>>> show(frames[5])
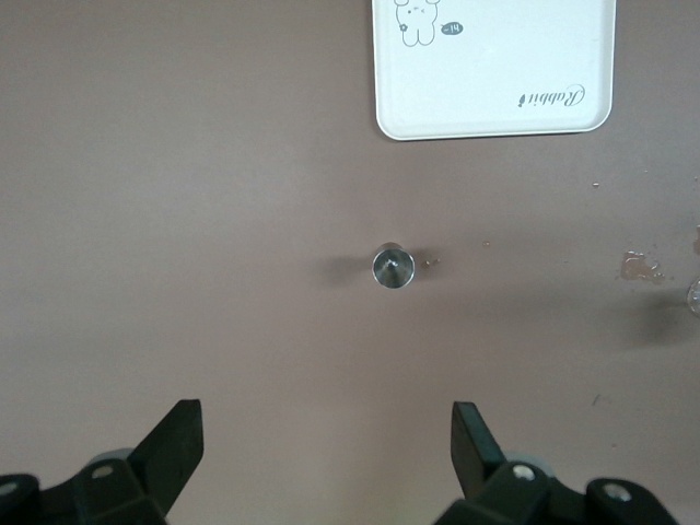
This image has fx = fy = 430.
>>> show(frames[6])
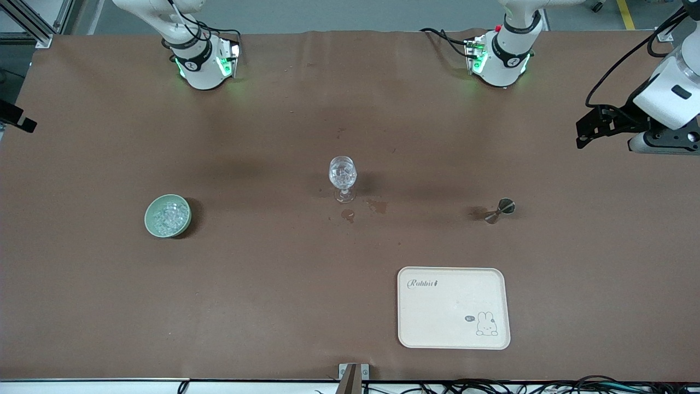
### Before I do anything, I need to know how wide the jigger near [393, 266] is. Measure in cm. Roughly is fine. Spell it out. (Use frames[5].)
six centimetres

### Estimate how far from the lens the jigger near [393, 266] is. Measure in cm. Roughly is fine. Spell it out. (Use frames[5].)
fifty-eight centimetres

